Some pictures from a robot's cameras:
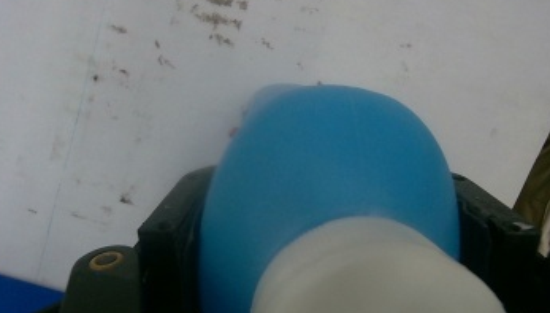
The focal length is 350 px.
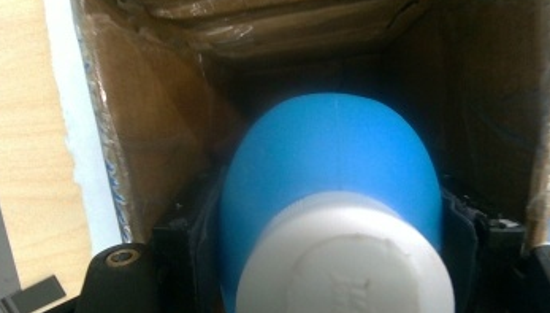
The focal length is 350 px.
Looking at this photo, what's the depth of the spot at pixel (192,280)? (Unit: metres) 0.072 m
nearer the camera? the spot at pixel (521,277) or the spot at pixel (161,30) the spot at pixel (521,277)
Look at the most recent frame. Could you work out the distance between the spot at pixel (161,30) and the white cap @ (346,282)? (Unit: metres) 0.098 m
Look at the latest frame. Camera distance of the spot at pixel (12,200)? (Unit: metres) 0.292 m
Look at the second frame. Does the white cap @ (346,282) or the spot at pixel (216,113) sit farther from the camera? the spot at pixel (216,113)
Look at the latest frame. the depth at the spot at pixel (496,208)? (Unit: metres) 0.073 m
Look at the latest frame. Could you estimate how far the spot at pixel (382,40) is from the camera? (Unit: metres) 0.182 m
